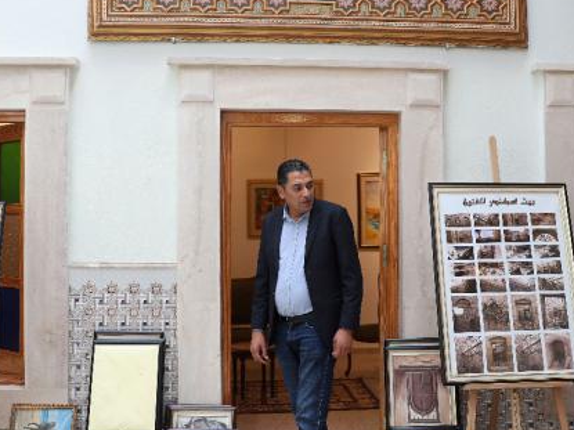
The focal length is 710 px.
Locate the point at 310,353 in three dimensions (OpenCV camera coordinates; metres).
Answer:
(0.12, 0.73, 3.72)

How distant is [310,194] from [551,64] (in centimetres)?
173

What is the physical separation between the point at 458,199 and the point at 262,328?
1.29 m

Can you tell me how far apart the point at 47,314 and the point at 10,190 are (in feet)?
2.81

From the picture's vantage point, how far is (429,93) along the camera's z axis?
13.7 ft

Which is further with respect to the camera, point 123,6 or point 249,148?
point 249,148

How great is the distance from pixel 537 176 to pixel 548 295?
0.86 metres

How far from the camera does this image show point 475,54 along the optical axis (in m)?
4.26

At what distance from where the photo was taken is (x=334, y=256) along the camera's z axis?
3777 millimetres

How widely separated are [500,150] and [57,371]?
9.55ft

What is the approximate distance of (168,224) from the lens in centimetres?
418

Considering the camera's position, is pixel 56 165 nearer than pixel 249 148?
Yes

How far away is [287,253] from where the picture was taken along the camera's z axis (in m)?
3.84

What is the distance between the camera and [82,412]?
13.6ft

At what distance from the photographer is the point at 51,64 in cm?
412

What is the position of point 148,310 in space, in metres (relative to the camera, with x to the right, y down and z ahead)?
(-0.80, 0.55, 4.15)

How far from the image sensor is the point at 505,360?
144 inches

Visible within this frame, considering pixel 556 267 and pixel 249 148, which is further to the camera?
pixel 249 148

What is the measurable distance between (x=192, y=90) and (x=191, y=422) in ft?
6.23

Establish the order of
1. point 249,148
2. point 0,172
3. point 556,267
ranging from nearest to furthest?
point 556,267, point 0,172, point 249,148

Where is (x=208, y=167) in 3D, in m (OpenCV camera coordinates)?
(-0.46, -0.27, 4.16)

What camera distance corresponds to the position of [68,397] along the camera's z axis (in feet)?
13.6

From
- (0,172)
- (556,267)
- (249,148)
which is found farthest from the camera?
(249,148)
